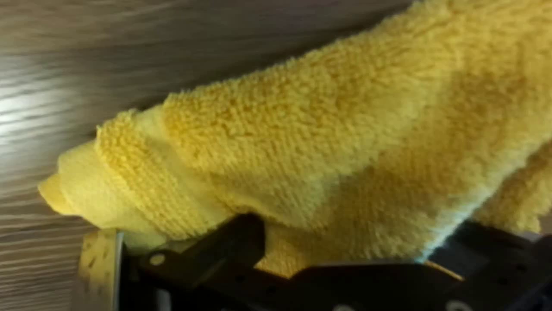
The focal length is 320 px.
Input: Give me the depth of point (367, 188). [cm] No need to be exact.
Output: ~11cm
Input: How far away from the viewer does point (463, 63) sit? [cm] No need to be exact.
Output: ~10cm
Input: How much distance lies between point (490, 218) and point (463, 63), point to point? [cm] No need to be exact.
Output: ~6cm
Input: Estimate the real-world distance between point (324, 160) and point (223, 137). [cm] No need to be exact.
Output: ~3cm
